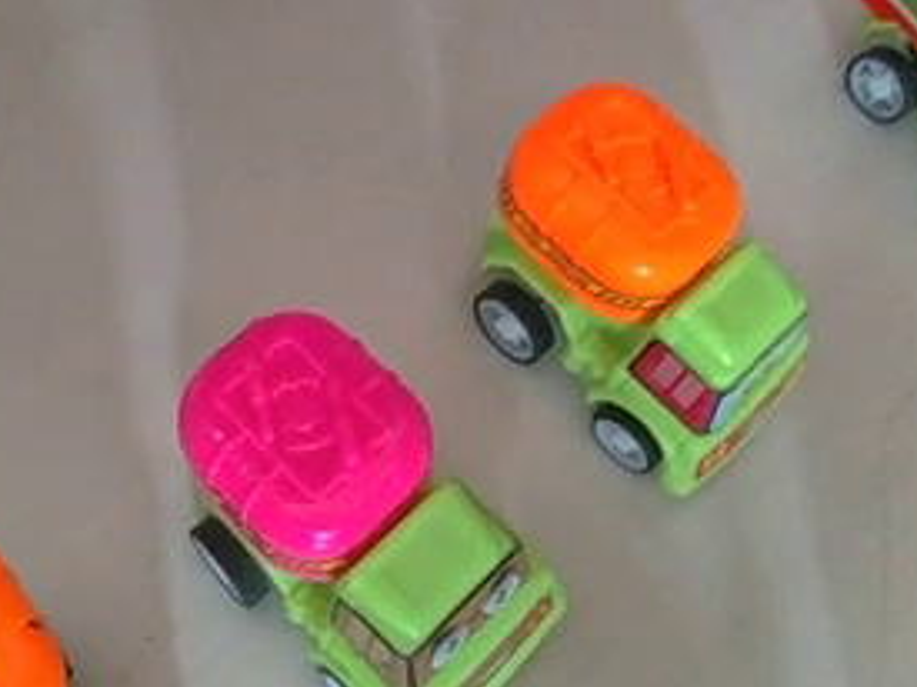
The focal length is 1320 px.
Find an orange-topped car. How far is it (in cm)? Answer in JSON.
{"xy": [618, 258], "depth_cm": 16.7}
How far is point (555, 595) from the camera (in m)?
0.165
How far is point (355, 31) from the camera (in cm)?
22.2
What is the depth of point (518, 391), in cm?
19.3
